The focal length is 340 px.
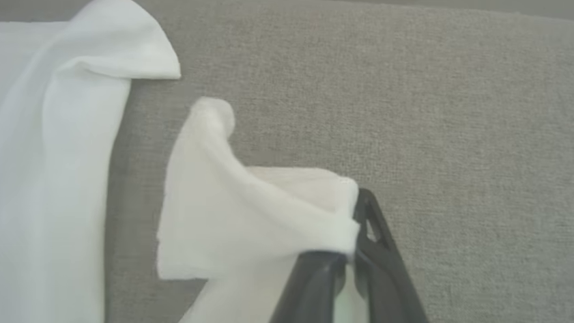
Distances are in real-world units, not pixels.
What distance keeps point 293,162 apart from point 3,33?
0.663ft

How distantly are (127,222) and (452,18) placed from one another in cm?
22.5

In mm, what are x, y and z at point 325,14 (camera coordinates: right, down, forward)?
(25, -95, 216)

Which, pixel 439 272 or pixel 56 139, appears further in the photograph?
pixel 56 139

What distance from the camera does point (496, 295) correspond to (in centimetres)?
14.2

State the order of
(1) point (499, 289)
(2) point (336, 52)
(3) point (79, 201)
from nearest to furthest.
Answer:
(1) point (499, 289)
(3) point (79, 201)
(2) point (336, 52)

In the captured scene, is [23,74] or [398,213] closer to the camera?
[398,213]

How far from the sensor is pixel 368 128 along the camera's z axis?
0.578ft

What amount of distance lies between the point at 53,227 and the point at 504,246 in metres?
0.215

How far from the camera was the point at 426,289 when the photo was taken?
146mm

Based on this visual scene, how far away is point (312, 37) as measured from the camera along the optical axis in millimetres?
205

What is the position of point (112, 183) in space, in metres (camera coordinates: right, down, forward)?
(-0.086, 0.011, 0.181)

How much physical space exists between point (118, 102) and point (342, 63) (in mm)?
124

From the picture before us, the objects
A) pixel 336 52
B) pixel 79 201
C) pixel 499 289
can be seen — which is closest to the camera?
pixel 499 289

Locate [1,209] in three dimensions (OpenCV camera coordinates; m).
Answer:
(-0.136, 0.023, 0.176)

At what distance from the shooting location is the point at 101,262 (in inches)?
6.56

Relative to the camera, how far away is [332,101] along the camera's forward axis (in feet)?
0.606

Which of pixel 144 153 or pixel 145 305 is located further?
pixel 144 153

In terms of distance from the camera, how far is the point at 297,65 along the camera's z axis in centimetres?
19.7

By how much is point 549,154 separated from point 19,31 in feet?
1.050

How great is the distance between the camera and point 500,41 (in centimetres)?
19.3

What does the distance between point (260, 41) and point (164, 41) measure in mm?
53

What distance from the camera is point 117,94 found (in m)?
0.193
